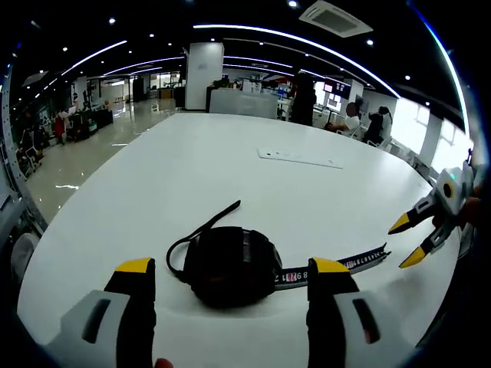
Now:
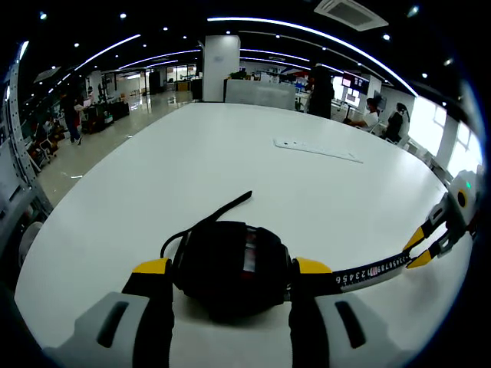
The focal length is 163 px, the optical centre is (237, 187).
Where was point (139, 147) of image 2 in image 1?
[129, 159]
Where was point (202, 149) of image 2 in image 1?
[191, 161]
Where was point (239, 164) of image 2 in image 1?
[227, 175]
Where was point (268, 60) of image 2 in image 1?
[251, 67]
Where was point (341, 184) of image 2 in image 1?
[322, 190]
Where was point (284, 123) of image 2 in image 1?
[266, 133]
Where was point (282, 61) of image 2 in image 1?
[265, 68]
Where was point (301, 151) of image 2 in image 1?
[283, 160]
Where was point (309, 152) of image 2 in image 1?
[291, 161]
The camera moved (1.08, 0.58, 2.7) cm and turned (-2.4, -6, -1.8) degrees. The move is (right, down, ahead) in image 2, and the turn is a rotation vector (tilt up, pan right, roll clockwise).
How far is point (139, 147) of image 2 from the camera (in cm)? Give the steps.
Same point in image 1: (129, 159)
Lens distortion: too large to triangulate
Depth by eye ≈ 38.8 cm
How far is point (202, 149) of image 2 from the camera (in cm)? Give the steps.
Same point in image 1: (191, 161)
Lens distortion: small
With the camera's turn undone = (191, 161) rotated by (2.4, 6, 1.8) degrees = (210, 153)
Parallax in x = 210 − 202 = 8 px, too small to triangulate
Depth by eye ≈ 37.7 cm
